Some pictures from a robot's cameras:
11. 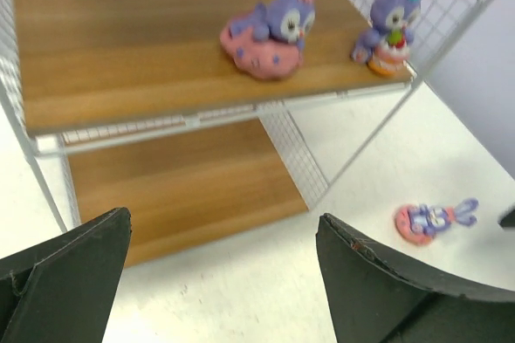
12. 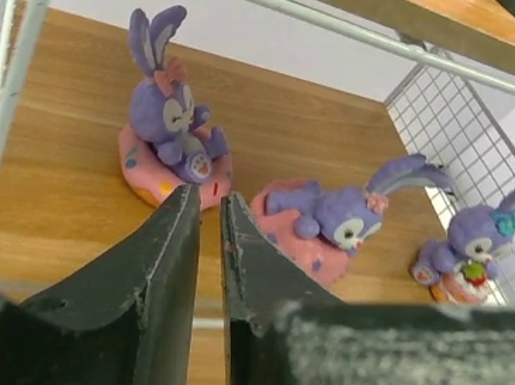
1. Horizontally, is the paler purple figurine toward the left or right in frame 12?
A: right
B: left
B
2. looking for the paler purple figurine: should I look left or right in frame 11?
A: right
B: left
A
